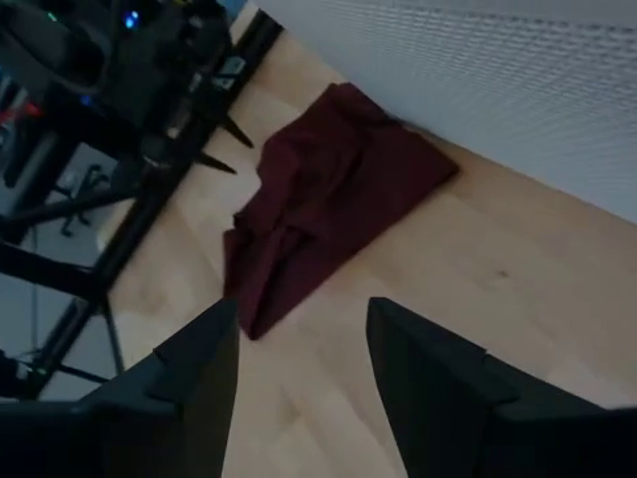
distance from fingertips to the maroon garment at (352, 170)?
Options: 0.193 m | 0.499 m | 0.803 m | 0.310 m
0.310 m
